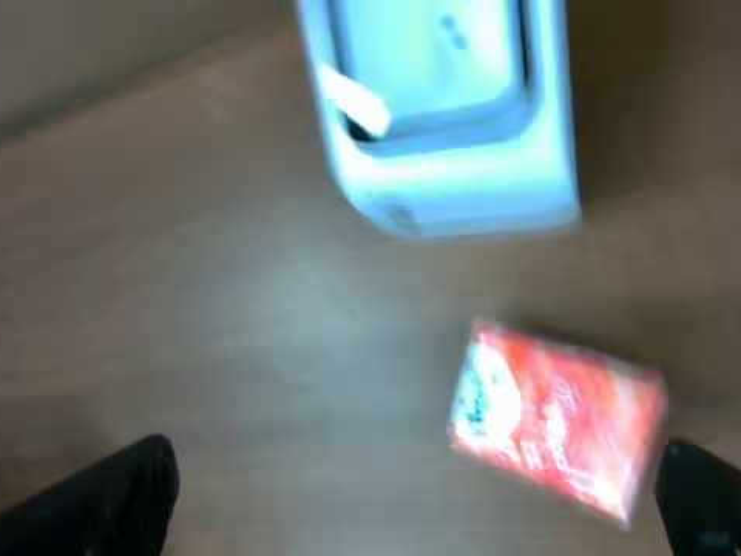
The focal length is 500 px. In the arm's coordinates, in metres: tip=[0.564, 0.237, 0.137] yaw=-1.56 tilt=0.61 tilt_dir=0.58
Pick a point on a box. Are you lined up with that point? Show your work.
Box: pixel (561, 417)
Going straight down, the gripper lands at: (517, 383)
Gap right in the image ≈ 0.017 m
Gap up in the image ≈ -0.012 m
Image right, in the arm's axes = (cos(yaw), sin(yaw)) = (cos(-1.56), sin(-1.56)) = (0.011, -1.000)
Image up, in the arm's axes = (-sin(yaw), cos(yaw)) = (1.000, 0.011)
Move = gap right × image right + gap up × image up = 0.017 × (0.011, -1.000) + (-0.012) × (1.000, 0.011) = (-0.012, -0.017) m
New position = tip + move = (0.564, 0.237) + (-0.012, -0.017) = (0.552, 0.220) m
Length of the move = √((-0.012)² + (-0.017)²) = 0.021 m
Lined up (within 0.02 m)? 0.021 ≥ 0.02, so no
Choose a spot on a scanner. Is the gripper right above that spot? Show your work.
Scanner: pixel (437, 122)
Going straight down, the gripper lands at: (517, 383)
Gap right in the image ≈ -0.022 m
Gap up in the image ≈ 0.097 m
Image right, in the arm's axes = (cos(yaw), sin(yaw)) = (cos(-1.56), sin(-1.56)) = (0.011, -1.000)
Image up, in the arm's axes = (-sin(yaw), cos(yaw)) = (1.000, 0.011)
Move = gap right × image right + gap up × image up = -0.022 × (0.011, -1.000) + 0.097 × (1.000, 0.011) = (0.097, 0.023) m
New position = tip + move = (0.564, 0.237) + (0.097, 0.023) = (0.661, 0.260) m
Length of the move = √(0.097² + 0.023²) = 0.100 m
Lined up (within 0.02 m)? 0.100 ≥ 0.02, so no
